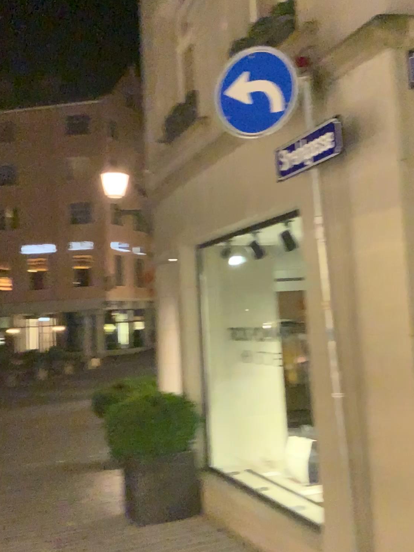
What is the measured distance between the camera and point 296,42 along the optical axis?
4074 mm

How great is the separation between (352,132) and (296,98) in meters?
0.83

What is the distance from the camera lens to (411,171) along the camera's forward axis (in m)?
3.09

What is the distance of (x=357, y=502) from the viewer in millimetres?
3428

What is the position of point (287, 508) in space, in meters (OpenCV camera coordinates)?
(0.60, 1.72, 4.51)

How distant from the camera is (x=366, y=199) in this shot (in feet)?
11.0

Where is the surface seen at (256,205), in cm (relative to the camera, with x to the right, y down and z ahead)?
(39, -56, 471)

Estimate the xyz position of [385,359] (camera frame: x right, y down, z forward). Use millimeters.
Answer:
(971, 453, 3259)

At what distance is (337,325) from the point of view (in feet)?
11.0

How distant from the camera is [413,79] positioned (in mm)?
3124

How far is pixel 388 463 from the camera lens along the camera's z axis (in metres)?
3.28

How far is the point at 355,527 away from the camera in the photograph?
3459 millimetres

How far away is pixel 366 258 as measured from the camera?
3.34 m

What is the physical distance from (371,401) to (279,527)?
5.33 feet
